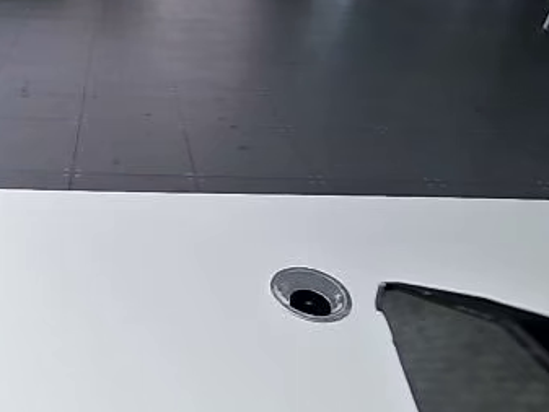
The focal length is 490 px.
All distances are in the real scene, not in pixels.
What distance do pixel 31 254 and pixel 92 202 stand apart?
0.305 ft

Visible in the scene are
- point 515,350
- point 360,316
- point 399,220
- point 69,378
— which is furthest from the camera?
point 399,220

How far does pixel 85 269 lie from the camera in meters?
0.366

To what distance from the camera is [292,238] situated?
45.5 centimetres

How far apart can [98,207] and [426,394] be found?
40.5 cm

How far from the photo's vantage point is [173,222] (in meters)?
0.444

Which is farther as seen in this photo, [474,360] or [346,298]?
[346,298]

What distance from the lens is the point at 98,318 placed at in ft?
1.072

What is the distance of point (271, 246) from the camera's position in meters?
0.437

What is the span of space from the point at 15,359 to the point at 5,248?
0.396ft

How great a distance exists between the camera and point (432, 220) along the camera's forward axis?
1.714 ft

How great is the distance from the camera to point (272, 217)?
481 mm

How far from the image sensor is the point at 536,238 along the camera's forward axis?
1.719 ft

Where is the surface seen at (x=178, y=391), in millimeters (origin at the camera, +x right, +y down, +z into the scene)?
(-58, 114, 287)

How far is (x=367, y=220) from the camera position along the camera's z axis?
503 mm

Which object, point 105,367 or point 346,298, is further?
point 346,298

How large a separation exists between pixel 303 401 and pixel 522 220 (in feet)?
1.144

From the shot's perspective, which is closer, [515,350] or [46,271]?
[515,350]

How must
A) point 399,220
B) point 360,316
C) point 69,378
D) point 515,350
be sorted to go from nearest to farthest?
point 515,350 < point 69,378 < point 360,316 < point 399,220

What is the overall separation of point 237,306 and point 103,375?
116mm

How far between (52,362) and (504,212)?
465 mm

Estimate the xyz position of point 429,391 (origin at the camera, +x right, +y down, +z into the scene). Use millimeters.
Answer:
(26, 31, 86)

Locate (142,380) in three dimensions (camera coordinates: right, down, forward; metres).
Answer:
(-0.081, 0.108, 0.288)
